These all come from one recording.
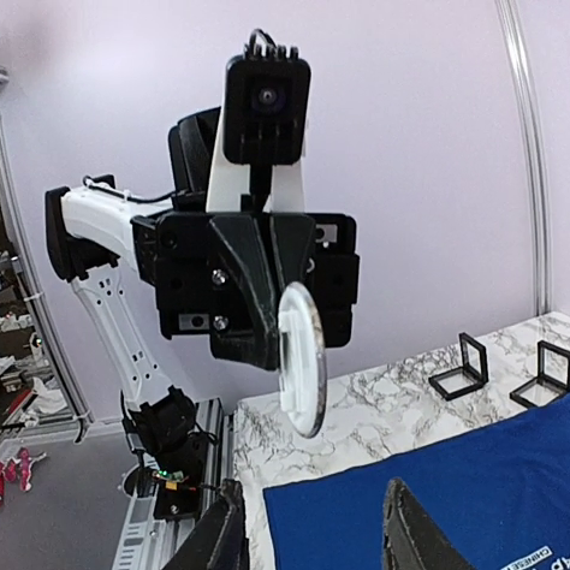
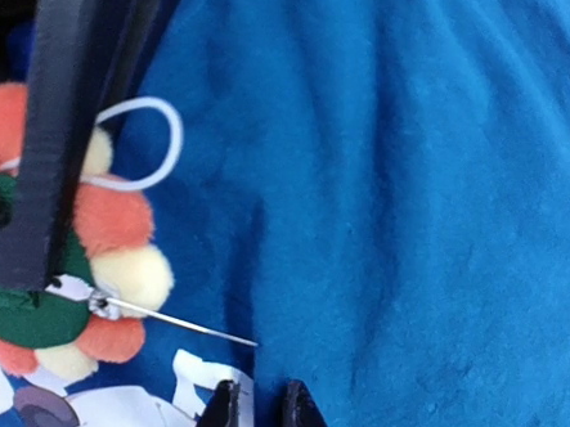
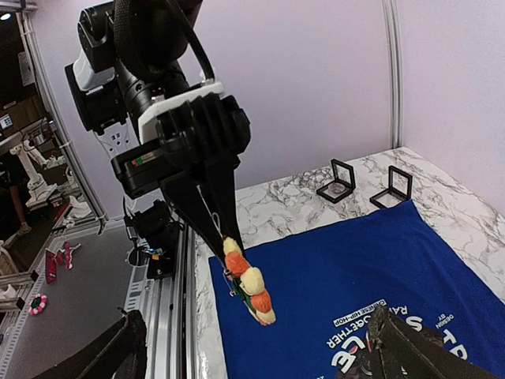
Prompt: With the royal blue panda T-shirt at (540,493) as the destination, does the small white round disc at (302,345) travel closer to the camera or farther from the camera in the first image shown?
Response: farther

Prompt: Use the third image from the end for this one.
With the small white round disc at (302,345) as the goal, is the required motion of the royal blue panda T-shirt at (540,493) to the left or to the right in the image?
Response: left

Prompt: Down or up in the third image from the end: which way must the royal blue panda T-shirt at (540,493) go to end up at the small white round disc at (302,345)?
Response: up

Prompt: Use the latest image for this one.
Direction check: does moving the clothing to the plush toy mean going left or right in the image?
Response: left

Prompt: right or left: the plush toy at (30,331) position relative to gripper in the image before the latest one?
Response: left

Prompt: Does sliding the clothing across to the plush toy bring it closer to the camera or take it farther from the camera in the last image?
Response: closer

